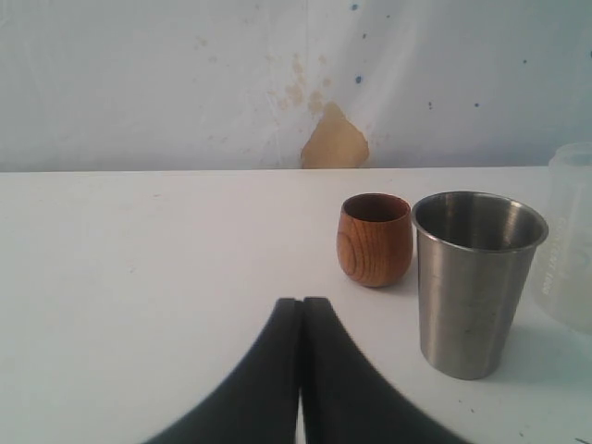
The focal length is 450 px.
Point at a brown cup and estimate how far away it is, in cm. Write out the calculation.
Pixel: (375, 240)
Endpoints: (375, 193), (375, 286)
Size in the image = 286 - 193 = 93 px
Real size: about 9.0 cm
Distance from the camera = focal length * real size / size in the image = 450 * 9.0 / 93 = 43.5 cm
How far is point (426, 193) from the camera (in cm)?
63.3
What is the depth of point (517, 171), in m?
0.692
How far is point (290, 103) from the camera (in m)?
0.708
